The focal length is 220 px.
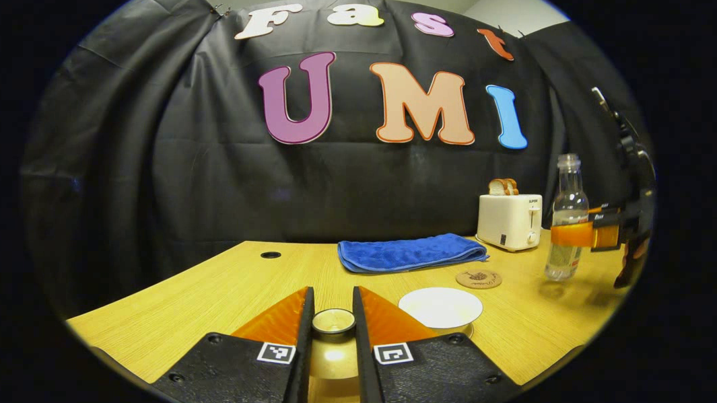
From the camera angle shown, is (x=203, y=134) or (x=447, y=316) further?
(x=203, y=134)

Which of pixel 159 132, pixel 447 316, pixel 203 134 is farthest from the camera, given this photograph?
pixel 203 134

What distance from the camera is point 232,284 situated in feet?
1.012

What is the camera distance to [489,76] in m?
0.591

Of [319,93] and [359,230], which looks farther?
[359,230]

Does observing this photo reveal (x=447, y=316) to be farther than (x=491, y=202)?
No

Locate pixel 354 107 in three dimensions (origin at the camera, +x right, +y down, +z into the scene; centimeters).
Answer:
(-0.6, -32.4, 60.4)

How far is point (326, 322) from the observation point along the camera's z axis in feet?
0.325

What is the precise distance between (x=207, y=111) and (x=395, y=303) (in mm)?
775

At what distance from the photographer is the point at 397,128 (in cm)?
61.0

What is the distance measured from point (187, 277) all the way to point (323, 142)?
543 mm

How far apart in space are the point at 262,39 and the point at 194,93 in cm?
37.9

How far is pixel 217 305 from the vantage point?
8.91 inches

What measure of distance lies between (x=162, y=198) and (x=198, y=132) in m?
0.261

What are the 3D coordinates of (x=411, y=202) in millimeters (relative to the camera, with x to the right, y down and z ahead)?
(160, 3, 640)

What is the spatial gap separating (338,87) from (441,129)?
1.173ft

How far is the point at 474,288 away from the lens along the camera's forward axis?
30.2 cm

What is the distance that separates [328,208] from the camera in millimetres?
648

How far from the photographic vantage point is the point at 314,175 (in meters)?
0.634

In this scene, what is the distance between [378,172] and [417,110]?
260 millimetres

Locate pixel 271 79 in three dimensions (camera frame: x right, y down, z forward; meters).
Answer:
(-0.273, -0.459, 0.560)

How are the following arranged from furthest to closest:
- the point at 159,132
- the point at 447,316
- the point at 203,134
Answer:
the point at 203,134 → the point at 159,132 → the point at 447,316

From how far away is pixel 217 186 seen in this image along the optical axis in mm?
573
